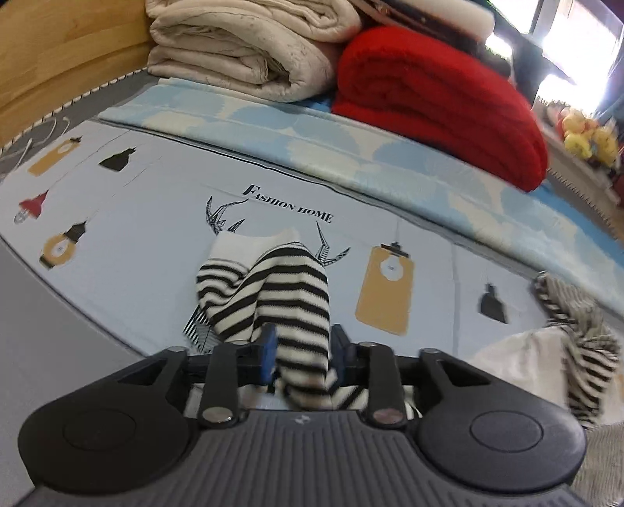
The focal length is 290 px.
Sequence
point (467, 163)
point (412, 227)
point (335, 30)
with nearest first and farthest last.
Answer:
point (412, 227) < point (335, 30) < point (467, 163)

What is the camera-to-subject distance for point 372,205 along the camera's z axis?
0.410m

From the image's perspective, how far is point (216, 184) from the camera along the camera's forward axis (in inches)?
14.82

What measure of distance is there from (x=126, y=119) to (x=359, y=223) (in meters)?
0.502

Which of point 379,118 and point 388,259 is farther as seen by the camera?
point 379,118

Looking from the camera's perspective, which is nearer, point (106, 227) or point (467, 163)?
point (106, 227)

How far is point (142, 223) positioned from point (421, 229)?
1.234ft

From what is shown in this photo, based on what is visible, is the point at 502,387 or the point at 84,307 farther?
the point at 84,307

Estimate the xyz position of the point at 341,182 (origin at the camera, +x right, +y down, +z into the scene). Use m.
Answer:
(0.053, -0.117, 0.426)

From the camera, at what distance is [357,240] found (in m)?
0.357

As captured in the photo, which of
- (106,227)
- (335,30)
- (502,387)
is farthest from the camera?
(335,30)

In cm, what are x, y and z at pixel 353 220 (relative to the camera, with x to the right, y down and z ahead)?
(6.2, -5.3, 37.9)

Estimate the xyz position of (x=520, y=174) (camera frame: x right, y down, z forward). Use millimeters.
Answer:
(512, -206, 532)

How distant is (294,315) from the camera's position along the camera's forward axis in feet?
0.702

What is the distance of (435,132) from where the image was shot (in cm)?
55.8

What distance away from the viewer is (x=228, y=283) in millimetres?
256

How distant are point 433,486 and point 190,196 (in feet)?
1.252

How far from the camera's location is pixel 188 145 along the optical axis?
43.0cm

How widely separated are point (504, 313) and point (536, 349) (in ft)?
0.241

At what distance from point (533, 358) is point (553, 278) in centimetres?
16.2

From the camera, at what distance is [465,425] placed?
5.1cm

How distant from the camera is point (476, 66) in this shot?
0.441m

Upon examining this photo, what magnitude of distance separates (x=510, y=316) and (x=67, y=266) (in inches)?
22.47
